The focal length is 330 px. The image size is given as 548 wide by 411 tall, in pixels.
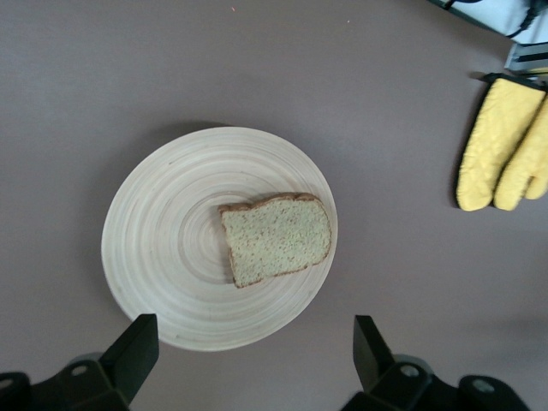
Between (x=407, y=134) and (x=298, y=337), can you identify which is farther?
(x=298, y=337)

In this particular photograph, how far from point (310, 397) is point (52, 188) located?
1.770 ft

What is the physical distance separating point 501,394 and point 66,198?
42.1 centimetres

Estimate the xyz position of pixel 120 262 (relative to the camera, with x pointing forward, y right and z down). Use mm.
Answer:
(386, -183, 62)

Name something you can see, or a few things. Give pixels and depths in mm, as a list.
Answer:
- toast (276, 238): 446 mm
- plate (163, 248): 418 mm

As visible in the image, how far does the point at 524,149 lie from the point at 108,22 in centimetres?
67.0

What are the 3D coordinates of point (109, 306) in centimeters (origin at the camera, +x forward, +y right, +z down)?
(43.1, -21.9, 12.8)

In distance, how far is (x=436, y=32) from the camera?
1.599 feet

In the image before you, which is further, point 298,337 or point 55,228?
point 298,337

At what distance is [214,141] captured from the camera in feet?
1.26

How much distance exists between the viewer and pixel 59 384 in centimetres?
9.9

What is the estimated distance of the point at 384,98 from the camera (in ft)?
1.60

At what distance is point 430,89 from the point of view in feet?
1.68

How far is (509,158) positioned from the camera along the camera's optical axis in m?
0.59

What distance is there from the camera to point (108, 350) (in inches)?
4.60

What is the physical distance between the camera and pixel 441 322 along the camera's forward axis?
0.68 meters

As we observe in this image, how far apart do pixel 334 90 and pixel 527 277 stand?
65.9cm

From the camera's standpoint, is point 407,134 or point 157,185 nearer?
point 157,185
